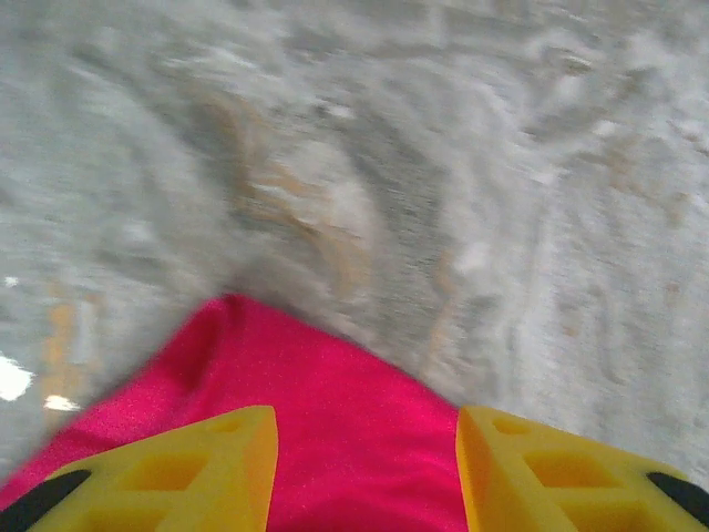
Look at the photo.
### please estimate depth for the spot at pixel 121,170
A rough figure will do. Spell it out.
Twelve centimetres.

### Now determine: the spot at pixel 218,310 or the spot at pixel 369,329, which is farther from the camera?
The spot at pixel 369,329.

### I want to know how far the worktop at 464,166 is from the camera. A rough figure will do. Spell it out.
Fifteen centimetres.

### Relative to the spot at pixel 543,191, how far back does the spot at pixel 665,431 sit? A rough figure will do. Spell it out.
Seven centimetres.

### What distance is the red t-shirt at 332,443 from the camera at? A rough figure will do. Spell it out.
Sixteen centimetres.

### How far away does the spot at pixel 684,147 sit from the point where this was shot? A rough figure will do. Spell it out.
Nineteen centimetres.

### Determine the distance from the worktop at 464,166 to the red t-shirt at 332,443. A rough figure will do. Spell it out.
Eleven centimetres.

### How far apart are the spot at pixel 74,296 and the spot at pixel 218,310 in real space, point to point? A rough figure will do. Spell it out.
Four centimetres.

